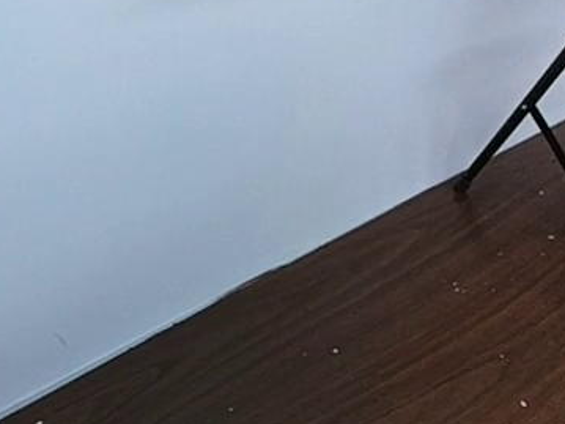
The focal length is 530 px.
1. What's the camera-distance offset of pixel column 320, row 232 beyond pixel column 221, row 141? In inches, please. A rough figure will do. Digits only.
4
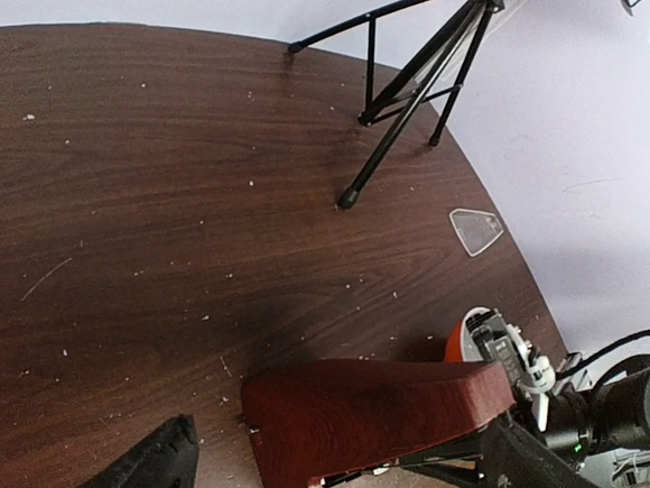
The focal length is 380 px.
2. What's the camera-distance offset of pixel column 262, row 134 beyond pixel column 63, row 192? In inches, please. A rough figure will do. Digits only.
6
